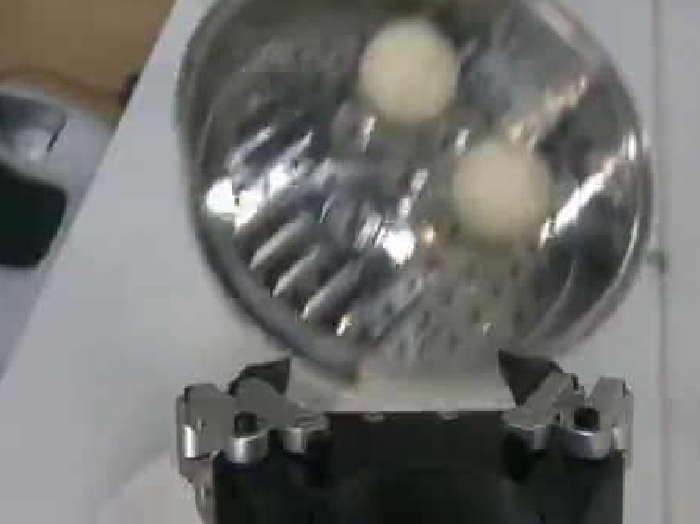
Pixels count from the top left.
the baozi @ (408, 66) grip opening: 7.0 cm
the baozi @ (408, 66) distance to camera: 35.3 cm
